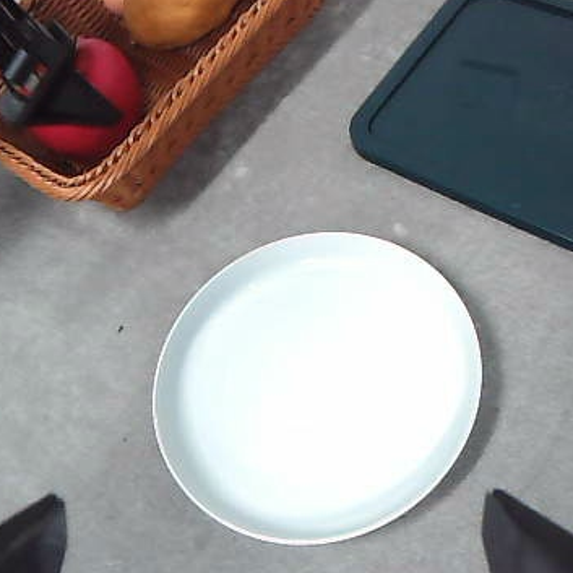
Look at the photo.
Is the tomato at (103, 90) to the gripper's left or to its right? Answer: Left.
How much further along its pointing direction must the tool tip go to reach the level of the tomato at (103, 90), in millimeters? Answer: 403 millimeters.
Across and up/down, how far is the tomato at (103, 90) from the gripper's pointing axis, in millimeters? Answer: Left 112 millimeters and up 51 millimeters.
